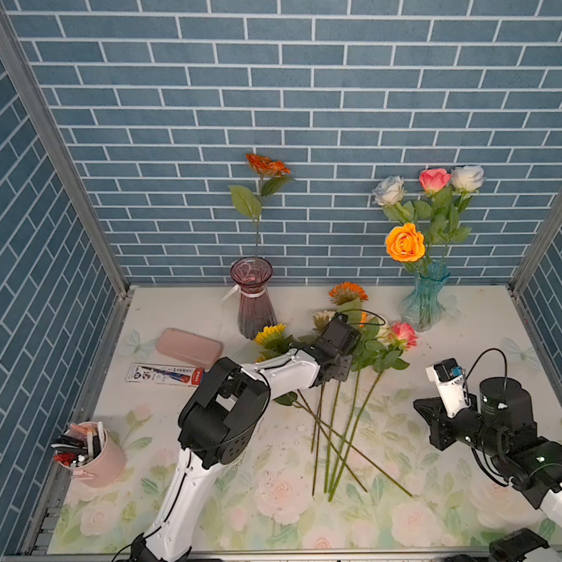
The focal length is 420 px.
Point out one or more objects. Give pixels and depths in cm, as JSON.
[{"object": "orange yellow rose", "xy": [404, 243], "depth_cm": 82.7}, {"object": "pink rose tall", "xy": [439, 213], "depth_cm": 97.0}, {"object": "pink pen cup", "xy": [97, 456], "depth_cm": 78.9}, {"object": "blue glass vase", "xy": [422, 308], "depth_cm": 108.3}, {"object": "pink rose small", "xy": [403, 336], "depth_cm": 106.6}, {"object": "purple glass vase", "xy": [253, 273], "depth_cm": 101.1}]
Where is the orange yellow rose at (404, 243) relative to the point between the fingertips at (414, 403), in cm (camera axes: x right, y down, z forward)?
-1.2, -31.3, 3.1
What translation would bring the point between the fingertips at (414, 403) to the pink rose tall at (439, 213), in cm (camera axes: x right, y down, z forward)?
10.5, -40.9, 17.4
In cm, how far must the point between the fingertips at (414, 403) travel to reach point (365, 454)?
19.1
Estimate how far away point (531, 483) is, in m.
0.55
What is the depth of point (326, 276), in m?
1.25
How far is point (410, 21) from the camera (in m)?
0.75
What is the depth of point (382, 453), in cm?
91.5
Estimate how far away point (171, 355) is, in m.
1.08
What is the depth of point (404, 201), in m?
0.92
